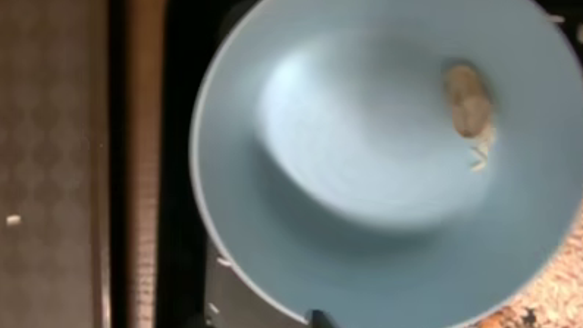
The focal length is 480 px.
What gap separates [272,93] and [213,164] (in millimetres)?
46

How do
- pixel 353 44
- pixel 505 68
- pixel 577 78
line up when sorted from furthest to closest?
pixel 353 44 → pixel 505 68 → pixel 577 78

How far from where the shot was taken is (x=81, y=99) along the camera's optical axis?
0.20 m

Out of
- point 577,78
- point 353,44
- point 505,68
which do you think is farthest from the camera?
point 353,44

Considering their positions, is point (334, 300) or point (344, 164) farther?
point (344, 164)

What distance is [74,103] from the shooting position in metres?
0.20

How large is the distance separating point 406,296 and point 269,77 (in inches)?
3.77

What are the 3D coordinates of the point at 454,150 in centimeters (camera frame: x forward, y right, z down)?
(19.1, 6.2, -0.5)

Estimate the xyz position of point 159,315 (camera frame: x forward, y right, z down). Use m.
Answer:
(0.174, -0.050, 0.057)

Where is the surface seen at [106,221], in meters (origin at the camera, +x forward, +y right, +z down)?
(0.203, -0.082, 0.025)

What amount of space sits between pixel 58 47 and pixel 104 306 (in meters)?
0.12

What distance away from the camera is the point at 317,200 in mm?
197

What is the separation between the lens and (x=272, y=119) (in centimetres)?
19.4

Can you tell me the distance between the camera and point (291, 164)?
0.644 feet

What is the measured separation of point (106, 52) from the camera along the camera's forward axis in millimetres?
194

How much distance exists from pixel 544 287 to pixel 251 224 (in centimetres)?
11.8

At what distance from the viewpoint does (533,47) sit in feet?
0.50

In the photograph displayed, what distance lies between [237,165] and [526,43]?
10.3 cm

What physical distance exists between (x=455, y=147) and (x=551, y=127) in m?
0.04

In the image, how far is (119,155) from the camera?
0.20m

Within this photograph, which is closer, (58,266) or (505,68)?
(505,68)

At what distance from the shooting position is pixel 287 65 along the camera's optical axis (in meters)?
0.19

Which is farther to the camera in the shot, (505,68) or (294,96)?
(294,96)
